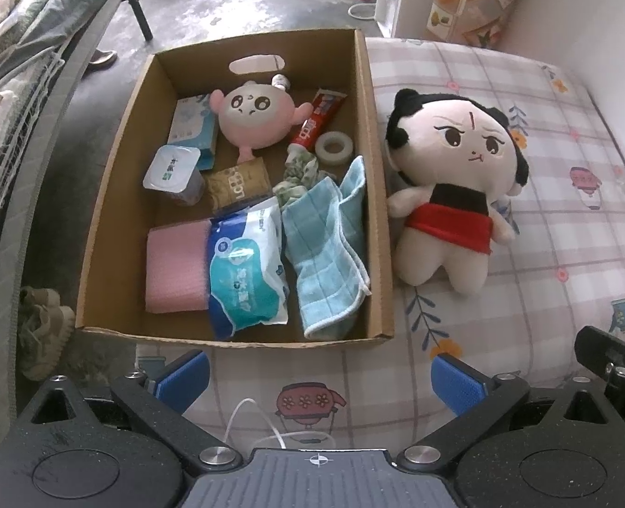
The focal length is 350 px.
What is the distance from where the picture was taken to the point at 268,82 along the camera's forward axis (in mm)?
443

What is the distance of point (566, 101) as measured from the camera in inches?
17.59

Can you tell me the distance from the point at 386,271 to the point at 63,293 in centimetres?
92.9

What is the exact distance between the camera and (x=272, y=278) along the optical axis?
32.3 cm

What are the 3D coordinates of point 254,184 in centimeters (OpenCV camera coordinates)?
(-6.5, -7.8, 38.2)

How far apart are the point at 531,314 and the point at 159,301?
0.414m

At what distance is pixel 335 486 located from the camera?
0.050 metres

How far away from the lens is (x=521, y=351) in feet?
1.048

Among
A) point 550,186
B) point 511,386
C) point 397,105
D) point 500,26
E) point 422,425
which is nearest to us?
point 511,386

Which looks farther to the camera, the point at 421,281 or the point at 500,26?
the point at 500,26

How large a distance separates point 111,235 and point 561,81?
74.7 centimetres

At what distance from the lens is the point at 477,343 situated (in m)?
0.328

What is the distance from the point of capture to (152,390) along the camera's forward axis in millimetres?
91

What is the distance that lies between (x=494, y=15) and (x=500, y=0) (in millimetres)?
48

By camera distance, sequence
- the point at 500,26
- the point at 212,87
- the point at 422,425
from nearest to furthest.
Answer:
1. the point at 422,425
2. the point at 212,87
3. the point at 500,26

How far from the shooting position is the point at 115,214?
320 millimetres

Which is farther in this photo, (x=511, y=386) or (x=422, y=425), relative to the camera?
(x=422, y=425)

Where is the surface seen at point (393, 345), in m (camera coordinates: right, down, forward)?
(0.083, 0.094, 0.342)

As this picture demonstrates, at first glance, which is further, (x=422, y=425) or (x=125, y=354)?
(x=125, y=354)

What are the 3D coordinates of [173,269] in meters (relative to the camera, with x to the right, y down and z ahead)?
(-0.150, 0.016, 0.354)

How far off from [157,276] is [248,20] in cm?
124.2

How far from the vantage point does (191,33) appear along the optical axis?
44.69 inches

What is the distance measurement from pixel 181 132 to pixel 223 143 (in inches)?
2.42
